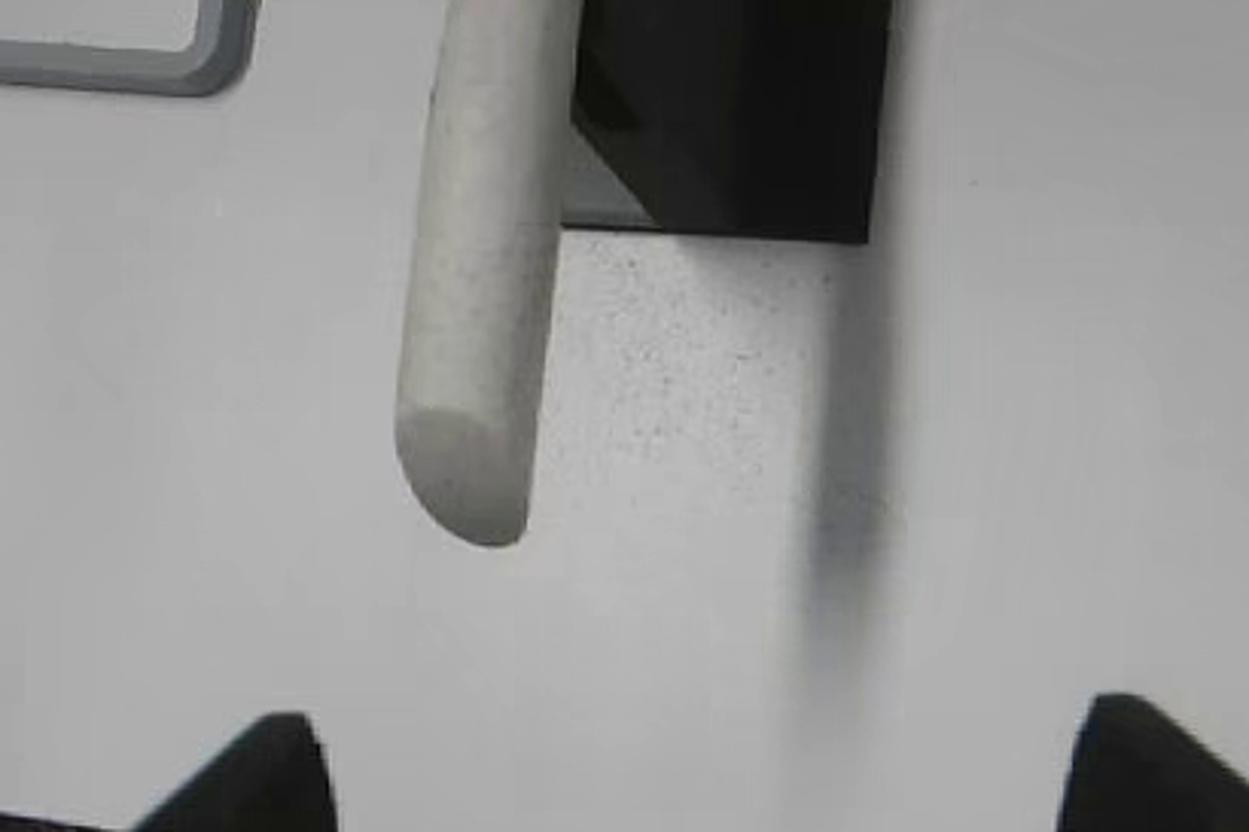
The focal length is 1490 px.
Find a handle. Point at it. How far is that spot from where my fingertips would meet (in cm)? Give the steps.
Where the fingertips would meet: pixel (702, 824), depth ~ 12.1 cm
Handle: pixel (498, 132), depth ~ 21.0 cm
Forward = object depth - fingertip depth = 21.0 - 12.1 = 8.9 cm
Right of the fingertips ~ -3.0 cm
Down from the fingertips ~ -7.9 cm
Straight-line distance = sqrt(forward**2 + right**2 + down**2) = sqrt(8.9**2 + (-3.0)**2 + (-7.9)**2) = 12.3 cm
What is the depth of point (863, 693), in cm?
34.1
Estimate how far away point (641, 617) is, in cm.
35.2
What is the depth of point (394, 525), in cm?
36.7
